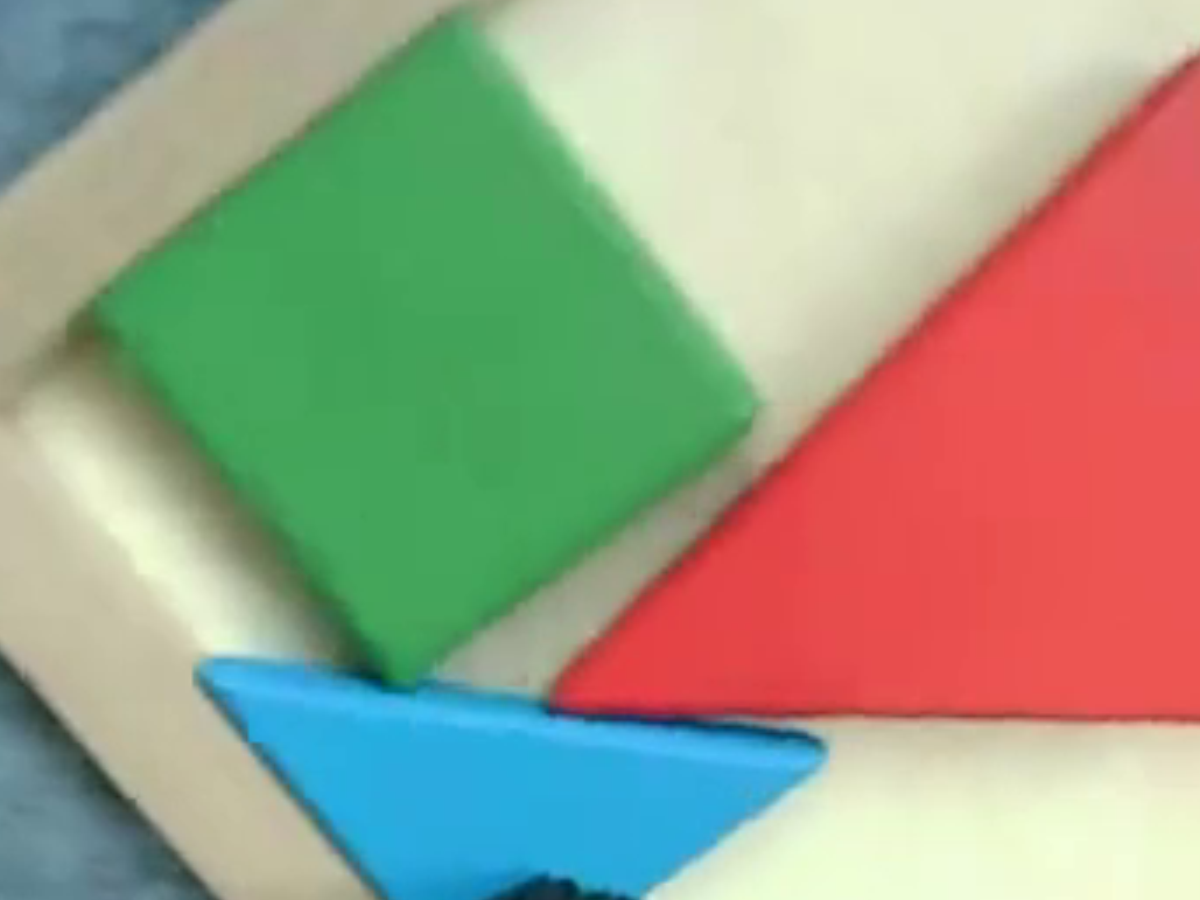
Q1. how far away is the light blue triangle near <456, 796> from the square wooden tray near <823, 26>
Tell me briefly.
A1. Just about 2.5 in.

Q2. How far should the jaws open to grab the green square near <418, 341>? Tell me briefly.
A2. Somewhere near 1.4 in.

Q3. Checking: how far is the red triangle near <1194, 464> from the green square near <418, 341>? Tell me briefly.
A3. They're about 2.3 in apart.

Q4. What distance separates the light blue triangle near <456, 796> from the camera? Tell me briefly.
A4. Depth: 4.8 in.

